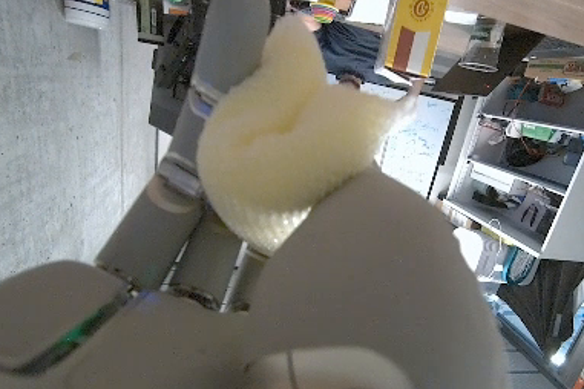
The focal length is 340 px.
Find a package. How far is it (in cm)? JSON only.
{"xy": [417, 26], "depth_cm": 30.9}
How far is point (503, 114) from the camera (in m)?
2.371
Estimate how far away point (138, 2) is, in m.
1.003
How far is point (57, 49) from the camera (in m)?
0.915
